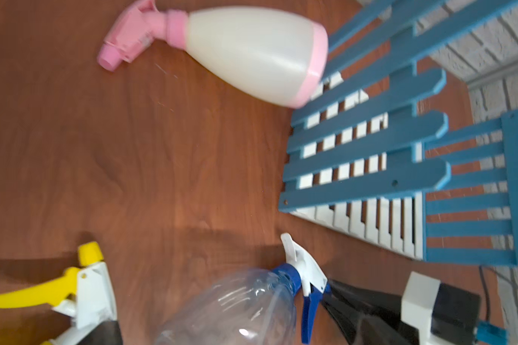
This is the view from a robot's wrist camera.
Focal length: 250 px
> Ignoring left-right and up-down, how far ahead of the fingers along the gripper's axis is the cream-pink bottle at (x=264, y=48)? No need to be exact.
21 centimetres
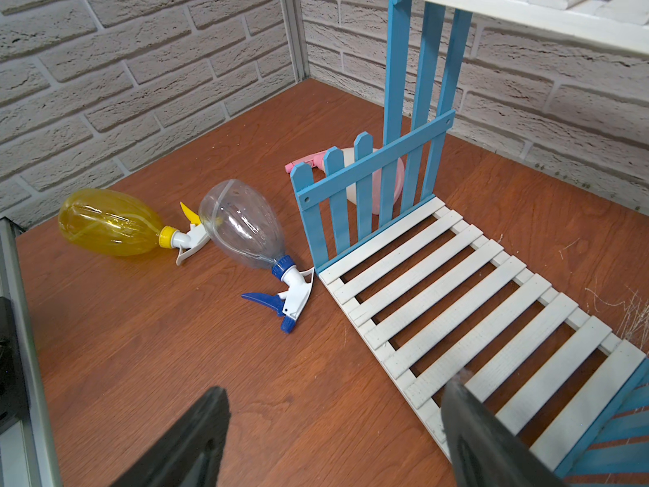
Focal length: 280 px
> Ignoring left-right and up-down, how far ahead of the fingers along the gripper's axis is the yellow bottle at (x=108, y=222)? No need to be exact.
30 centimetres
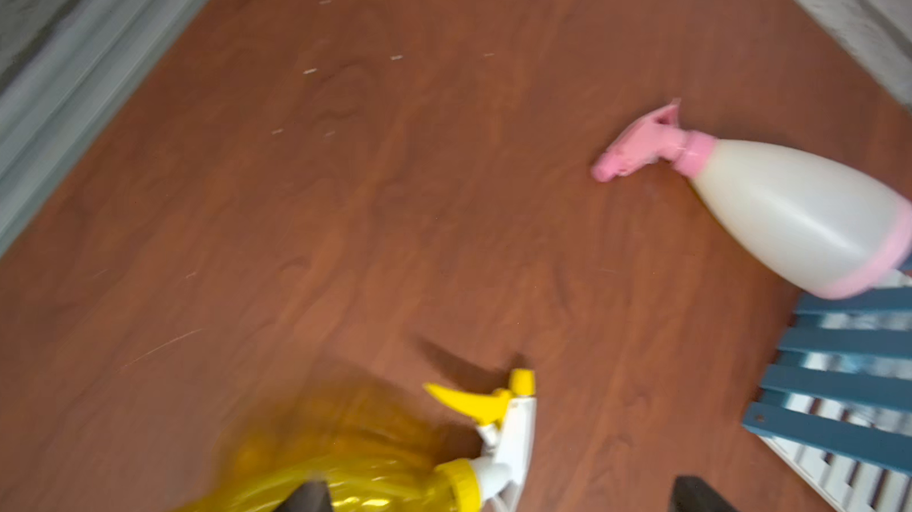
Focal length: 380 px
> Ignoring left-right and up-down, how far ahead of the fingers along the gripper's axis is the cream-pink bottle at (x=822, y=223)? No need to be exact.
19 centimetres
